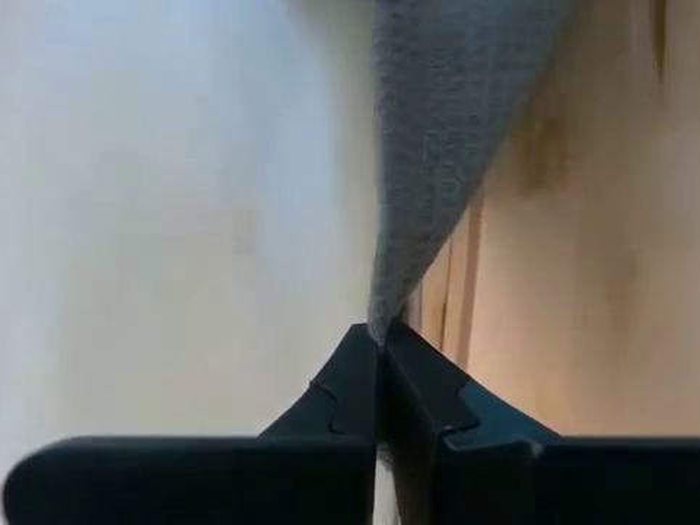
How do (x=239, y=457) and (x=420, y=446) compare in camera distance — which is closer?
(x=239, y=457)

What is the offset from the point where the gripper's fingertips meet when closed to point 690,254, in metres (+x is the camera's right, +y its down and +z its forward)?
(0.081, -0.022, 0.013)

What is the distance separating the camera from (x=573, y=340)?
14.9 cm

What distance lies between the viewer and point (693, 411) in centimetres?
11.6

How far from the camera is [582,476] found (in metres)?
0.035

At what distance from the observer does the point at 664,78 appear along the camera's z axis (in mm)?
138

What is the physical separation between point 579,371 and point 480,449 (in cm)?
10.7

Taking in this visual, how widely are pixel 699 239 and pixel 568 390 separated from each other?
5.6 centimetres

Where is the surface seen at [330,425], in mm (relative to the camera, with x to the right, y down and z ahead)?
(-3, 21, 61)

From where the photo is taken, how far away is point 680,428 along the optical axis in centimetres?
11.8

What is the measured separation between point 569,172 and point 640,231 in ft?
0.116

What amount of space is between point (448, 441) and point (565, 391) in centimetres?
10.6

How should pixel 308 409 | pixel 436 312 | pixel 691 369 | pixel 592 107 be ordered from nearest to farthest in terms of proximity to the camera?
pixel 308 409
pixel 691 369
pixel 592 107
pixel 436 312

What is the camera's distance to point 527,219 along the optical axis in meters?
0.176

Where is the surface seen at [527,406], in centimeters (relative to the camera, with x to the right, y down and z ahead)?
(5.9, 4.8, 16.0)

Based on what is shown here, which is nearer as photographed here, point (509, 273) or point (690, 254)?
point (690, 254)

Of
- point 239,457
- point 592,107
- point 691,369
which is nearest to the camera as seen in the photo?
point 239,457

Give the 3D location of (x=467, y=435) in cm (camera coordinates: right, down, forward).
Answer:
(1.5, 2.2, 5.9)

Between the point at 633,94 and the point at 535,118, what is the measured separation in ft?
0.129

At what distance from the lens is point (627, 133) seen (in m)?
0.146

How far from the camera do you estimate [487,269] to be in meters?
0.190

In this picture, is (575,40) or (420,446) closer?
(420,446)

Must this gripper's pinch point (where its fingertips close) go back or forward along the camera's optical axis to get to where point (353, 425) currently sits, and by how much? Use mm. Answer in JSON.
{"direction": "back", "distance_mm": 49}

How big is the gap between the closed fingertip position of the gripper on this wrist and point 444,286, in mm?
111

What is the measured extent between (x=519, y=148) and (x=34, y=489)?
0.188 metres

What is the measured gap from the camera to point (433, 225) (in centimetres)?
11.3

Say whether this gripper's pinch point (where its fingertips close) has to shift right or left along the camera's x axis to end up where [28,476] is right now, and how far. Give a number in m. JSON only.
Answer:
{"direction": "left", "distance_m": 0.028}
